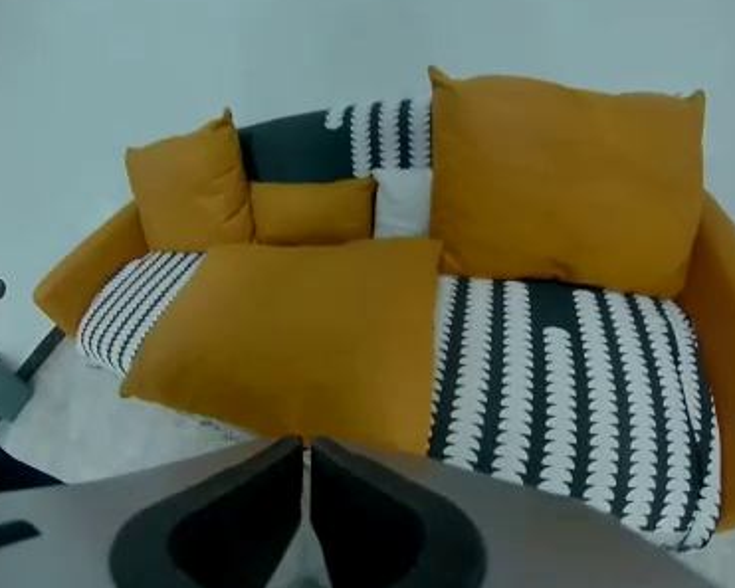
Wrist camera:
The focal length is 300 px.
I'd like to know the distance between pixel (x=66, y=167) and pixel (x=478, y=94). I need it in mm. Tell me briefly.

Best guess: 1982 millimeters.

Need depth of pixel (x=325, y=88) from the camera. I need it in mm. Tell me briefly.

It's roughly 637 millimeters from the lens.

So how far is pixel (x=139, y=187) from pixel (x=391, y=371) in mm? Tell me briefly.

About 950 millimeters.

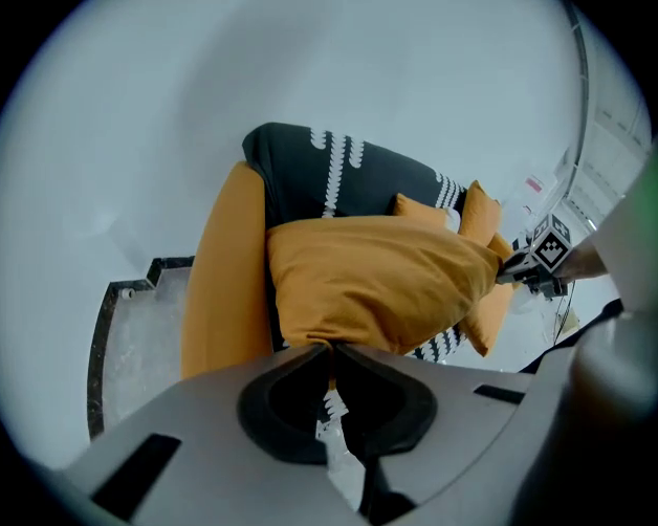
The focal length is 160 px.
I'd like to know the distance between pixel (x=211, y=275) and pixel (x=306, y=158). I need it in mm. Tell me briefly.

Best guess: 419 millimeters.

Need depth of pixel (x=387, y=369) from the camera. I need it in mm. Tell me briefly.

It's roughly 65 millimeters from the lens.

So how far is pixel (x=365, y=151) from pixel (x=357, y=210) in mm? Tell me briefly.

About 211 millimeters.

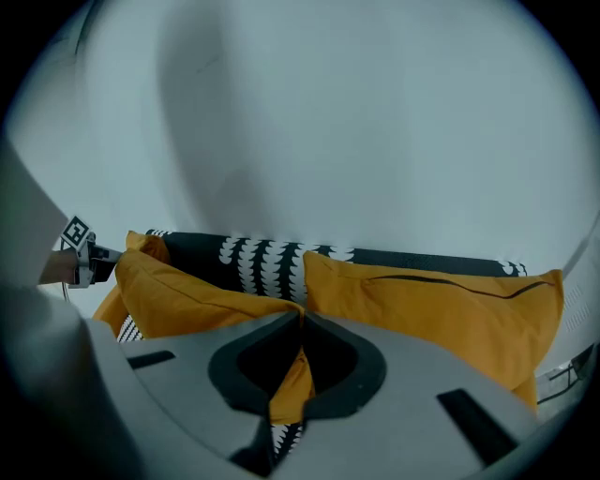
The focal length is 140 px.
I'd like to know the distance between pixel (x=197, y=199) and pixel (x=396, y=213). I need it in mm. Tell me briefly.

Best guess: 443 millimeters.

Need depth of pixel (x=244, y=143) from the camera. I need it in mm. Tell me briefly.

It's roughly 201 millimeters from the lens.

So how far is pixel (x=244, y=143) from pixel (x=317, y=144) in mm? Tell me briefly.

About 124 millimeters.

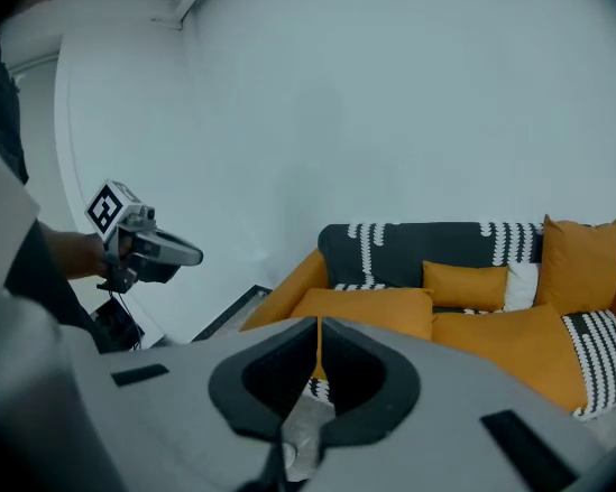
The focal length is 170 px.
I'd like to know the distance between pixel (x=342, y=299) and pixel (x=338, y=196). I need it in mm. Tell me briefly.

Best guess: 501 millimeters.

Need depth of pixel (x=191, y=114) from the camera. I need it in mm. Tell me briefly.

It's roughly 945 millimeters from the lens.

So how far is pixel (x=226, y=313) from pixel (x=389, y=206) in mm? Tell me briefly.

About 1476 millimeters.

